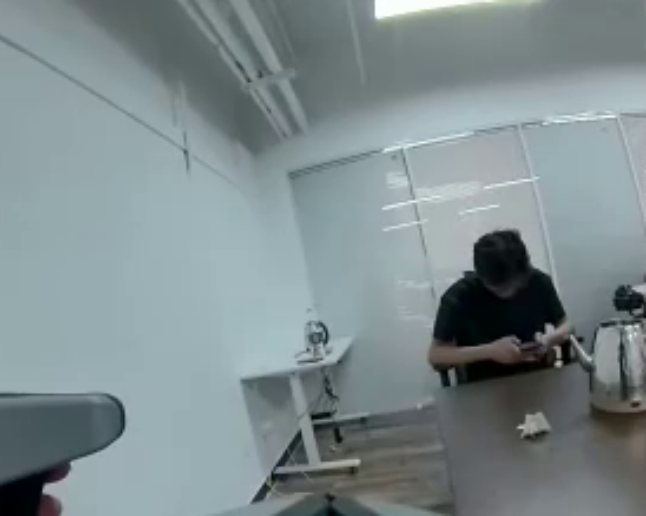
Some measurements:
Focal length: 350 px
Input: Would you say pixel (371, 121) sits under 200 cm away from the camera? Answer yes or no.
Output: No.
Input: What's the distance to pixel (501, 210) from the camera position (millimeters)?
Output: Approx. 3050 mm.
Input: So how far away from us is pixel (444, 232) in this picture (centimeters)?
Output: Approx. 312.3 cm.
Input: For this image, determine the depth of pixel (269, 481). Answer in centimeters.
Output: Approx. 196.0 cm.
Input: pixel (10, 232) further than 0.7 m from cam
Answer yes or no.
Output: Yes.
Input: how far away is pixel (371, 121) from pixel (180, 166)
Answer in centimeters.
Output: Approx. 198.0 cm.
